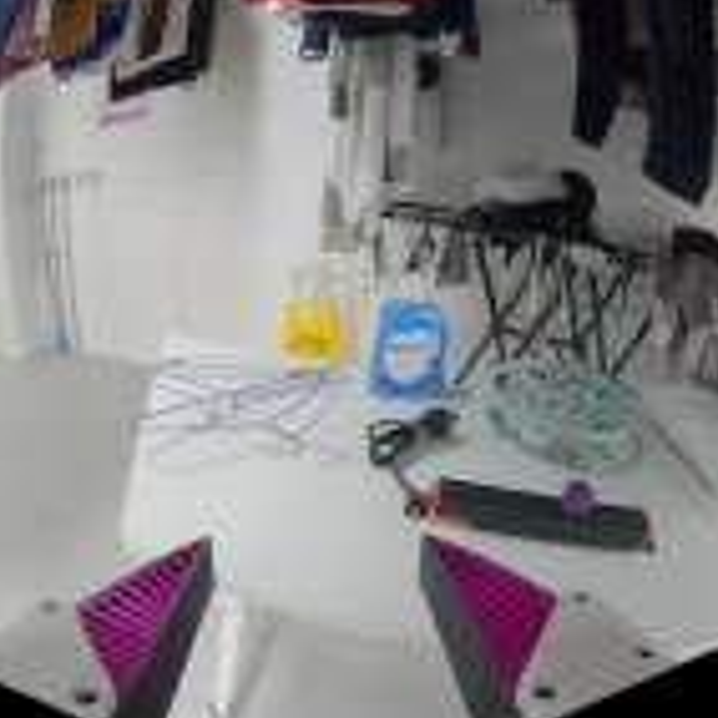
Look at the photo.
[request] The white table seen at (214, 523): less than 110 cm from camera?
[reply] Yes
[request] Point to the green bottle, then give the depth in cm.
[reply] No green bottle visible
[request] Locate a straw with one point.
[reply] Not found
